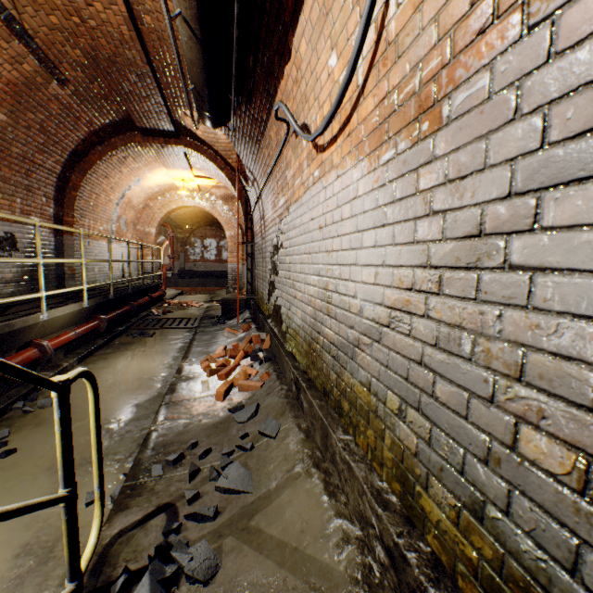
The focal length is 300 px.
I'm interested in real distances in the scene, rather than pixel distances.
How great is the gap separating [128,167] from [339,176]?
9277 millimetres

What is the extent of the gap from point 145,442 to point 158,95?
19.2ft

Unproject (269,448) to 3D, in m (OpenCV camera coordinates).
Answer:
(-0.20, 1.14, 2.22)

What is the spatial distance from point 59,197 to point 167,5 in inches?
258

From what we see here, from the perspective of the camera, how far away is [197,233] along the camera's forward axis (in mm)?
27484

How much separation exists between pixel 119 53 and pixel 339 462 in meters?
5.96

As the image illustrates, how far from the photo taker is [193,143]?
7562 mm

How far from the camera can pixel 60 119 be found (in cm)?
560

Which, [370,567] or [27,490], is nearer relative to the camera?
[370,567]

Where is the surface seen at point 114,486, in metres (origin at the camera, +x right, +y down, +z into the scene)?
(-1.40, 1.46, 2.28)

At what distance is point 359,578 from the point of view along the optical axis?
1196 mm

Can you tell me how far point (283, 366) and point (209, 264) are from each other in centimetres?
2620

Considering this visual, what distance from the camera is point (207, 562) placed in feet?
4.87

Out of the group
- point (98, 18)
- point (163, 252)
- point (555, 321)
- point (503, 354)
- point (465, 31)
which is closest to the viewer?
point (555, 321)

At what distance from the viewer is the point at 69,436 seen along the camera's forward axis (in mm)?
1296

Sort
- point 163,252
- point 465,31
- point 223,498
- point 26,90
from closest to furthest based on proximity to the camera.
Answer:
point 465,31, point 223,498, point 26,90, point 163,252

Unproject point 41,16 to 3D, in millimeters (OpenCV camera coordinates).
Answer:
(-3235, -3552, 3758)

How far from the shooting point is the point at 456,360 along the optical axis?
0.95 meters

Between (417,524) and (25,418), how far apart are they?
4020 millimetres

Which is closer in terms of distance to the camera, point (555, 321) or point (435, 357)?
point (555, 321)

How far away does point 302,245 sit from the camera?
9.39 ft

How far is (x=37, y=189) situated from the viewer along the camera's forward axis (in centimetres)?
604

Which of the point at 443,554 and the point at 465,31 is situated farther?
the point at 443,554
